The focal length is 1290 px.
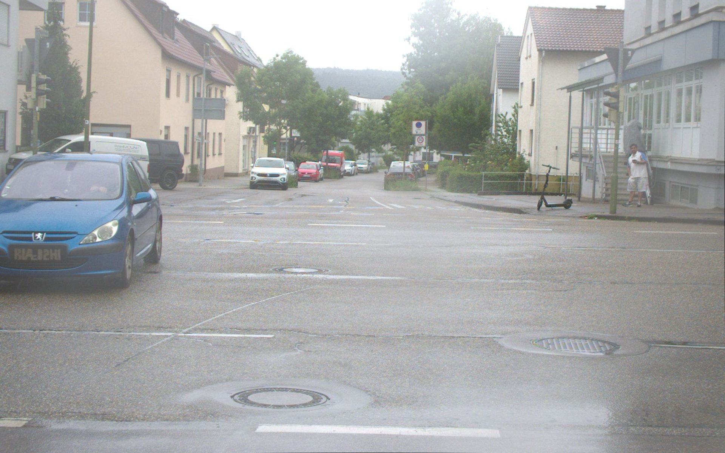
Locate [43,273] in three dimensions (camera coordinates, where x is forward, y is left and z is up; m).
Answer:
(14.29, 3.50, -0.56)

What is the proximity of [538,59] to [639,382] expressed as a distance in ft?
218

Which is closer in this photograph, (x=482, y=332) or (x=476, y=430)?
(x=476, y=430)

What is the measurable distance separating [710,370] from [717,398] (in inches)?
39.0

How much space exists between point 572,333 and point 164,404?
4679 mm

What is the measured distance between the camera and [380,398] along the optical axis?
363 inches

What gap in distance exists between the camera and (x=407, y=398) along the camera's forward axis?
9.24 metres

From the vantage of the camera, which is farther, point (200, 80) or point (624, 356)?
point (200, 80)

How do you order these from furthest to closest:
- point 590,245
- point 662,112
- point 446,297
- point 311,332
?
point 662,112 → point 590,245 → point 446,297 → point 311,332

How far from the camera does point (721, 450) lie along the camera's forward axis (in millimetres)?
7928

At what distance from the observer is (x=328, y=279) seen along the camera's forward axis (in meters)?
16.0

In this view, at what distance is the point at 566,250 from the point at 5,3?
25.8 meters

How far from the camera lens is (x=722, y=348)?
11.4 m

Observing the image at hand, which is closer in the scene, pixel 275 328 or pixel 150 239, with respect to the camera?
pixel 275 328

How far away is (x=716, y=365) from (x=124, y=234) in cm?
700

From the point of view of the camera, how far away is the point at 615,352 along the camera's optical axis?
1120 cm

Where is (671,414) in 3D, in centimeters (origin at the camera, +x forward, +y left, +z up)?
(873, -210, -129)

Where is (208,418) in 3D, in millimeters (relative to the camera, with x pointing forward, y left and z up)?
(8530, 999, -1286)

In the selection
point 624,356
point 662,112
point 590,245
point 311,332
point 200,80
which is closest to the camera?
point 624,356

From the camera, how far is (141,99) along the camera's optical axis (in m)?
61.5

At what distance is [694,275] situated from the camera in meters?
17.1

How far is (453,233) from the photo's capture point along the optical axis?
22491mm

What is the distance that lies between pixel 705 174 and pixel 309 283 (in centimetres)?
2234
